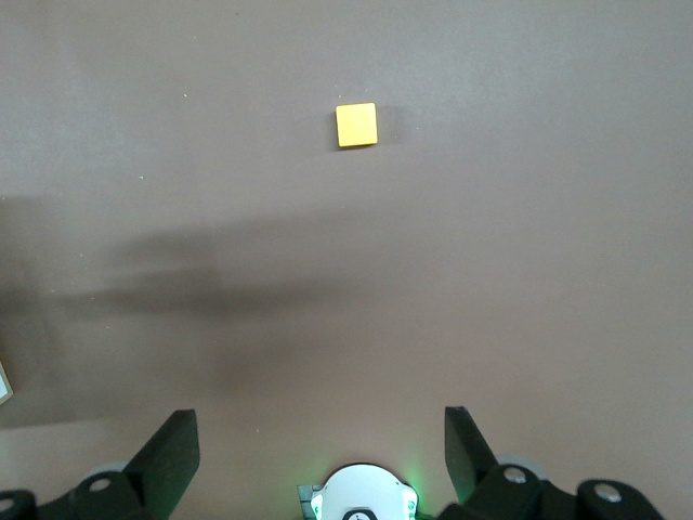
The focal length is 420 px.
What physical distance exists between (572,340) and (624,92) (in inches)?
14.26

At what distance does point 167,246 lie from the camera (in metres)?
0.635

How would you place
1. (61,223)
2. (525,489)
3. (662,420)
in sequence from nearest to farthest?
1. (525,489)
2. (61,223)
3. (662,420)

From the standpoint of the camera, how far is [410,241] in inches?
24.32

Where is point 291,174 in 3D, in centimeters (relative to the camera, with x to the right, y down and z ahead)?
(-8.2, -12.4, 59.9)

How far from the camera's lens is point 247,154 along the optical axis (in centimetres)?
59.3

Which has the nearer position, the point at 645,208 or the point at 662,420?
the point at 645,208

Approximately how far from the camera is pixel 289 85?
1.854 ft

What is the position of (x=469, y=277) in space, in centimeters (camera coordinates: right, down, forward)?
(18.0, 2.4, 62.9)

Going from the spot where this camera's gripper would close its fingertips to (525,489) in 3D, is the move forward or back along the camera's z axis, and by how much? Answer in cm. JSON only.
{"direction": "back", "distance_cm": 6.5}

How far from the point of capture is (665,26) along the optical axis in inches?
20.71

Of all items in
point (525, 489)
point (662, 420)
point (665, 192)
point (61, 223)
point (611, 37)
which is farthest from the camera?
point (662, 420)

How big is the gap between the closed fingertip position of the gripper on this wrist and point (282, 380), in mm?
555

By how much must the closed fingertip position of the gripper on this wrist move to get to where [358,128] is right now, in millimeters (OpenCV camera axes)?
(24, -234, 384)

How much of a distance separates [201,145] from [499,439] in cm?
66.7

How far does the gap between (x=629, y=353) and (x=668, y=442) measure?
7.39 inches

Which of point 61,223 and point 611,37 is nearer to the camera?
point 611,37

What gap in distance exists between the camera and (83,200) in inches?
24.44

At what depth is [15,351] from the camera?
27.50 inches

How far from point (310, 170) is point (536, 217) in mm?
331

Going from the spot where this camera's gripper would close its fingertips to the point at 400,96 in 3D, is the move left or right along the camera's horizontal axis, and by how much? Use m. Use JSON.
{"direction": "right", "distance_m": 0.079}

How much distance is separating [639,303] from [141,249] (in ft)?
2.502

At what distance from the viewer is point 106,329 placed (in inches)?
26.77

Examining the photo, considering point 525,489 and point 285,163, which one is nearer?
point 525,489

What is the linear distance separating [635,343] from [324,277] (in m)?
0.495

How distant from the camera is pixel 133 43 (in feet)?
1.830

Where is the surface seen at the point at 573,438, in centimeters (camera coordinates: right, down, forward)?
(37.8, 29.7, 69.9)
